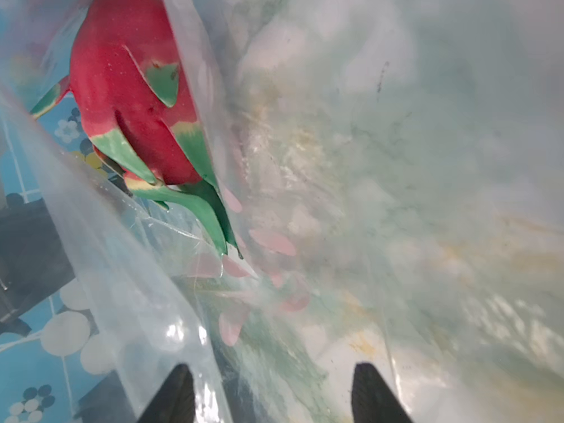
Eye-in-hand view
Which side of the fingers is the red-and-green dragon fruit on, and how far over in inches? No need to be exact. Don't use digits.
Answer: left three inches
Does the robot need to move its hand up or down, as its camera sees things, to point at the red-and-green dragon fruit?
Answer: up
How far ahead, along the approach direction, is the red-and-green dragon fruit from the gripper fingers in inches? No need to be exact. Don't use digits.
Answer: six inches
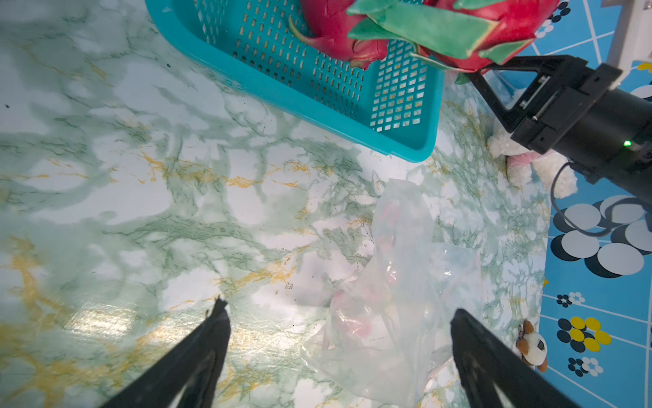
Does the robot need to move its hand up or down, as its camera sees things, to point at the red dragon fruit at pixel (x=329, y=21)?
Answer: up
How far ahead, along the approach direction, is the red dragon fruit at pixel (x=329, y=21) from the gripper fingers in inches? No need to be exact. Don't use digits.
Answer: nine inches
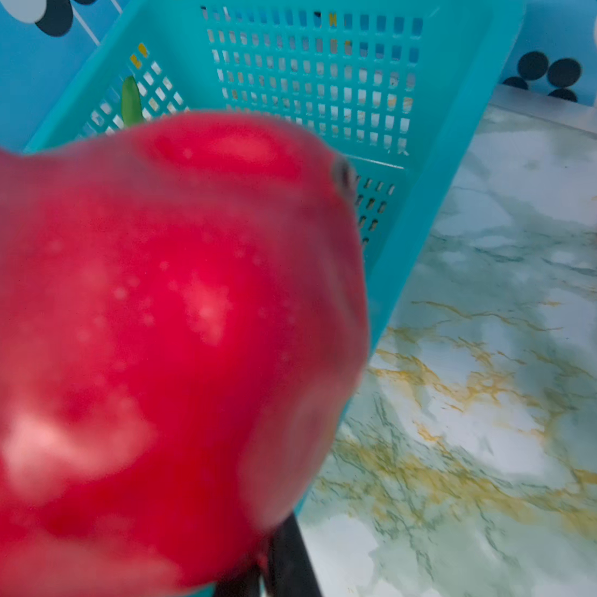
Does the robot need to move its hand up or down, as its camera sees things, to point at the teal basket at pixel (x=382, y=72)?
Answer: up
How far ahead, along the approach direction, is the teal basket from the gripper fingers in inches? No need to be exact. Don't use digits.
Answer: nine inches
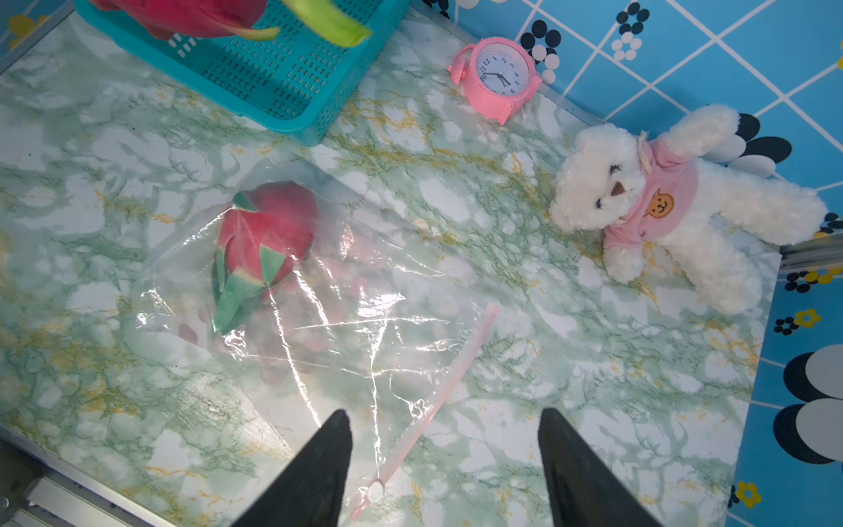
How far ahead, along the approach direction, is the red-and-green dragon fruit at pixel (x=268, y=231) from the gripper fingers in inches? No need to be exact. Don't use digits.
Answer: nine inches
